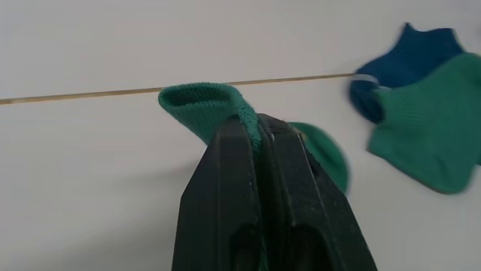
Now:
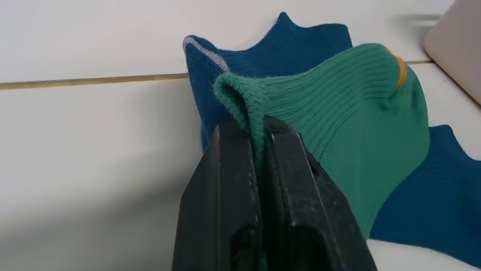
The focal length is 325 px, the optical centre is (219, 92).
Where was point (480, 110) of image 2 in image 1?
out of view
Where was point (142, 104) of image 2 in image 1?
[314, 95]
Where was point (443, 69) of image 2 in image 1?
out of view
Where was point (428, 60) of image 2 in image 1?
out of view
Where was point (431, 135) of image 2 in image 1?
out of view
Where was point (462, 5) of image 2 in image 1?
out of view
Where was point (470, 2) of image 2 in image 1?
out of view
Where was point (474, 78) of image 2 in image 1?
out of view
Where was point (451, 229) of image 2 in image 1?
out of view
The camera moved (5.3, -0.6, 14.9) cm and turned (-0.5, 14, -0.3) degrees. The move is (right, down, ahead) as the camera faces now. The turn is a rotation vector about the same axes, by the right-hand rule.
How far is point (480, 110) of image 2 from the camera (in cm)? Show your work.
Same point in image 1: out of view, so can't triangulate
Depth ≈ 30.6 cm
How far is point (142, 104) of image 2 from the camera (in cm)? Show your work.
Same point in image 1: (314, 95)
Lens distortion: small
Without the rotation = (314, 95) rotated by (0.5, -14, 0.3) degrees = (232, 92)
Disparity in x = 232 - 142 = 90 px
Pixels from centre = 232 - 219 = 13 px
Depth = (focal length * move right - pixels from centre * move ahead) / disparity = (325 * 5.3 - 13 * 14.9) / 90 = (1722.5 - 193.7) / 90 = 1528.8 / 90 = 17.0 cm
